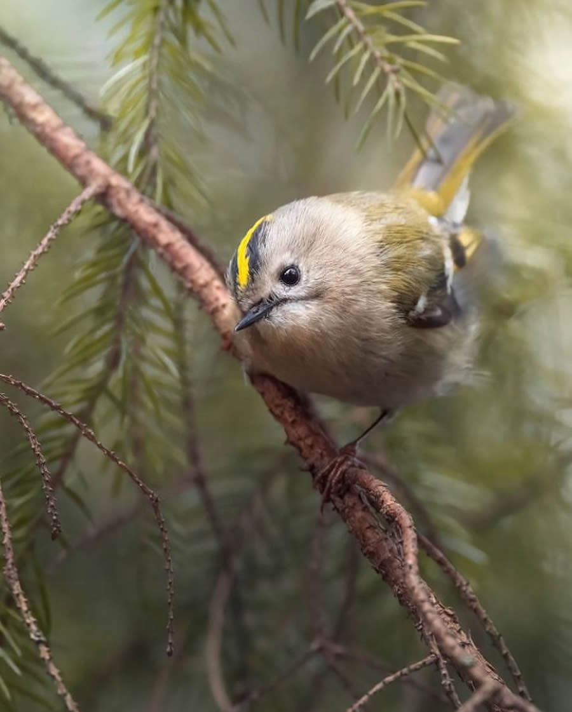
width of the bird perched on branch @ (x=372, y=275)?
(A) 5.0 centimeters
(B) 3.4 centimeters
(C) 2.3 centimeters
(A) 5.0 centimeters
How far away does the bird perched on branch @ (x=372, y=275) sit from the point where this was shot?
(A) 16.7 centimeters
(B) 26.1 centimeters
(B) 26.1 centimeters
